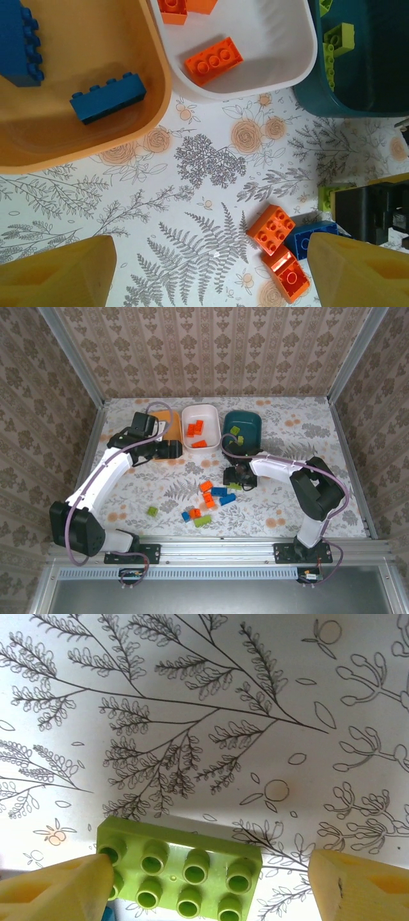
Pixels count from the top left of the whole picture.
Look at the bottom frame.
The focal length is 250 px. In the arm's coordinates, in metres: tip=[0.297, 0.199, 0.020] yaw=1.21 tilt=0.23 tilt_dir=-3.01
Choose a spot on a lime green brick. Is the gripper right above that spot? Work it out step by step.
Lime green brick: at (182, 876)
Going straight down, the gripper lands at: (209, 859)
Gap right in the picture ≈ -0.011 m
Gap up in the picture ≈ -0.010 m
Picture right, in the arm's axes = (cos(yaw), sin(yaw)) = (cos(1.21), sin(1.21)) = (0.353, 0.936)
Picture up, in the arm's axes = (-sin(yaw), cos(yaw)) = (-0.936, 0.353)
Move = gap right × picture right + gap up × picture up = -0.011 × (0.353, 0.936) + (-0.010) × (-0.936, 0.353) = (0.005, -0.014) m
Goal = tip + move = (0.297, 0.199) + (0.005, -0.014) = (0.302, 0.185) m
Distance to move = √(0.005² + (-0.014)²) = 0.015 m
Lined up (within 0.02 m)? 0.015 < 0.02, so yes
